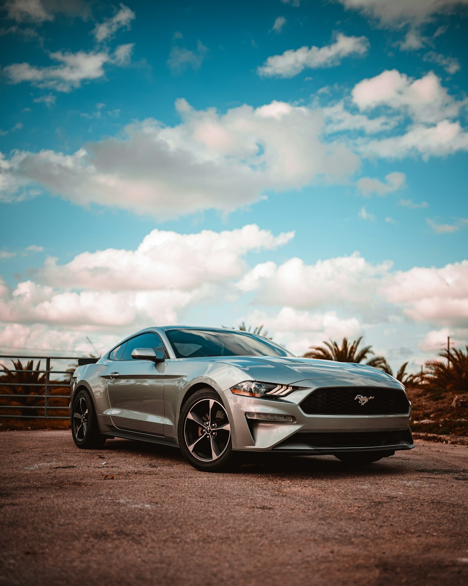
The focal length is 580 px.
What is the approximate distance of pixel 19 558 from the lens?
2652 mm

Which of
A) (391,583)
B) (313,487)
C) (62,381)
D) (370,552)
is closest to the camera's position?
(391,583)

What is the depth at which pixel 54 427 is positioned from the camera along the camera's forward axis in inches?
436

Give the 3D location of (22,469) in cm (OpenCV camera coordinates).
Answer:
(-192, 160, 531)

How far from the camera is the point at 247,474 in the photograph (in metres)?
5.20

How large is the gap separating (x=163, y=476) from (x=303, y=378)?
4.82 feet

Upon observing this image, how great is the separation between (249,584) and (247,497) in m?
1.74

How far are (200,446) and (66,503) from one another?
5.86ft

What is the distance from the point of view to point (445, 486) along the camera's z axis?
4746 mm

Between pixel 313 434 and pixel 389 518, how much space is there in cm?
144

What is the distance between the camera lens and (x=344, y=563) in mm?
2650

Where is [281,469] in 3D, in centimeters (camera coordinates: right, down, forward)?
(45, 167, 553)

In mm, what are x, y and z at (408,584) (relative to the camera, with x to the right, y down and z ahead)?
(718, 1195, 2398)

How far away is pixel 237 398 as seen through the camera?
5.04 metres

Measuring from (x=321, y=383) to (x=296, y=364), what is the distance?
50cm

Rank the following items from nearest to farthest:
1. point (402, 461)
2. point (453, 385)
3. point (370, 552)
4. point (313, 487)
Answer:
point (370, 552), point (313, 487), point (402, 461), point (453, 385)

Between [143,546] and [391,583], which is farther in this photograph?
[143,546]

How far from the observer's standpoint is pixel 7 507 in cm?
364

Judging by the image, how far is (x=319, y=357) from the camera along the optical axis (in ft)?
60.8

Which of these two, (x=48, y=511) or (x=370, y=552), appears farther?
(x=48, y=511)

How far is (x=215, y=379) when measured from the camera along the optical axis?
5.29 m

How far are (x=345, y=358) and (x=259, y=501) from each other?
1510 centimetres

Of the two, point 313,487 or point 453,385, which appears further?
point 453,385
